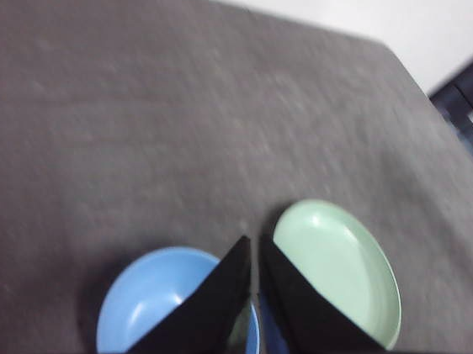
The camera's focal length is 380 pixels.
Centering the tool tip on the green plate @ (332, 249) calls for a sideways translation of 10 cm to the right.
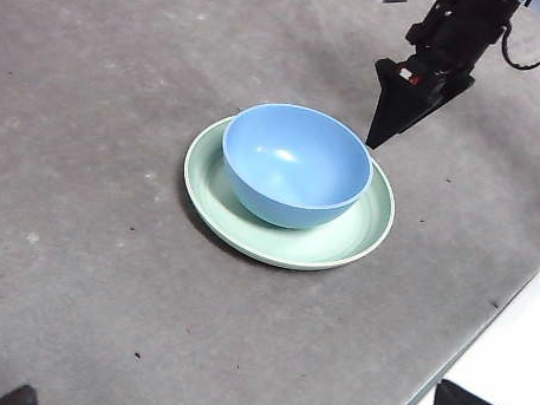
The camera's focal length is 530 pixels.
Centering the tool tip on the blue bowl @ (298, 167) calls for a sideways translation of 6 cm to the right.
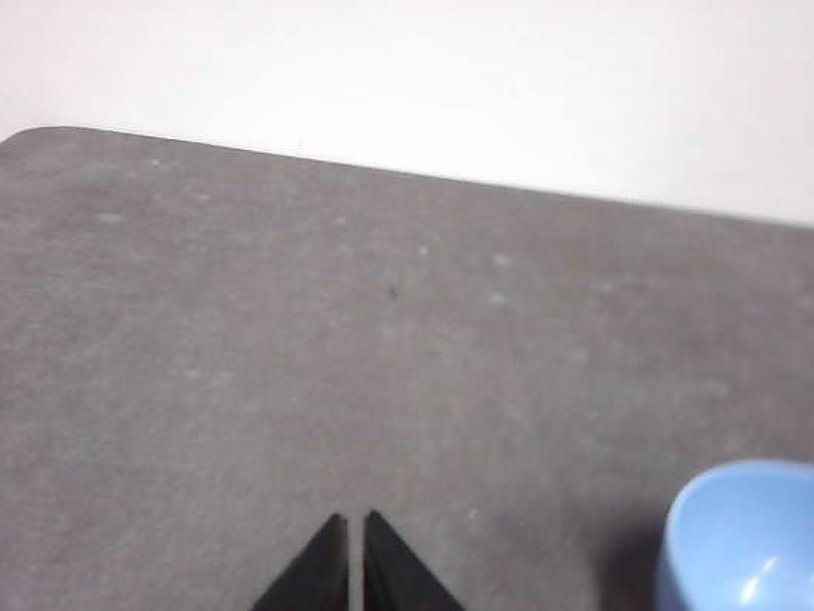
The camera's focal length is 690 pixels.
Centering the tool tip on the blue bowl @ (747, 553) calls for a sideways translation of 15 cm to the right.
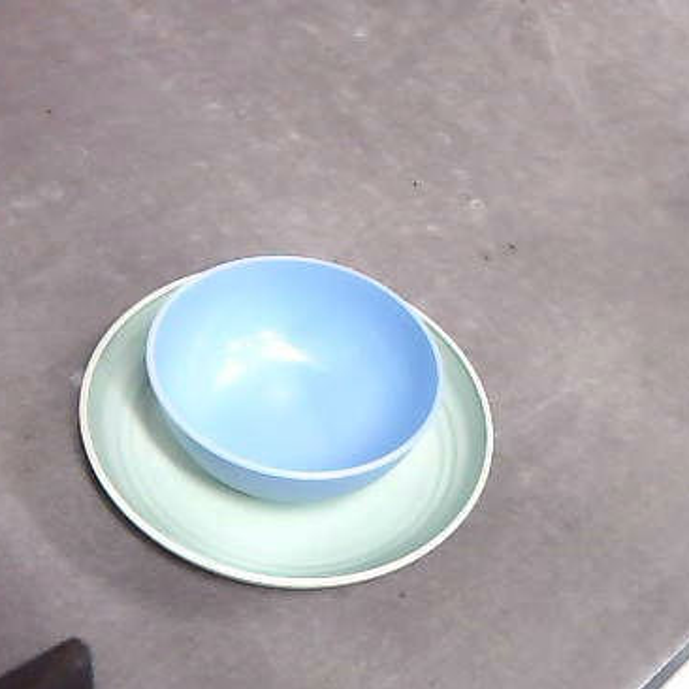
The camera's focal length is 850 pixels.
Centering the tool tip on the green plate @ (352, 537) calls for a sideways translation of 3 cm to the left.
